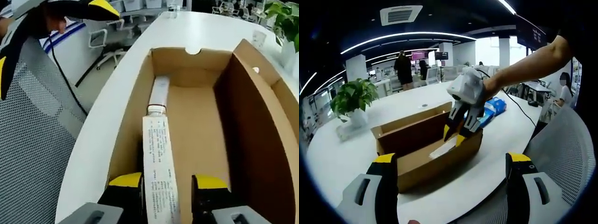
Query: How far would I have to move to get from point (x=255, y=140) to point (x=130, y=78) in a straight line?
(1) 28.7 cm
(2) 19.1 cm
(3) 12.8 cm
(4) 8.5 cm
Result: (1) 28.7 cm
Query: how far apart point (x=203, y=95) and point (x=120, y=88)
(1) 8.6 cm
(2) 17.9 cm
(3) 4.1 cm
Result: (2) 17.9 cm
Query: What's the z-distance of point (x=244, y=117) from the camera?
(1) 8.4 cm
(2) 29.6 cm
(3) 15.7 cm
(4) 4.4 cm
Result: (3) 15.7 cm
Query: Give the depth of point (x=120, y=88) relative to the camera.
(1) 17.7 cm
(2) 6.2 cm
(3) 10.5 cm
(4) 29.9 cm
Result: (4) 29.9 cm
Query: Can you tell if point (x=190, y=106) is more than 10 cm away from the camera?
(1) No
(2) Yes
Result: (2) Yes
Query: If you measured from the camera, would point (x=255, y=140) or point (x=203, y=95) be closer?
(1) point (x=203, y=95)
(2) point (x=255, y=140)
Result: (2) point (x=255, y=140)
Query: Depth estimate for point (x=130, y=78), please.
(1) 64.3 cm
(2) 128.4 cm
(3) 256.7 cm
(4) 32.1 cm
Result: (4) 32.1 cm
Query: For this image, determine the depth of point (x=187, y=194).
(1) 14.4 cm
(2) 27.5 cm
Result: (1) 14.4 cm
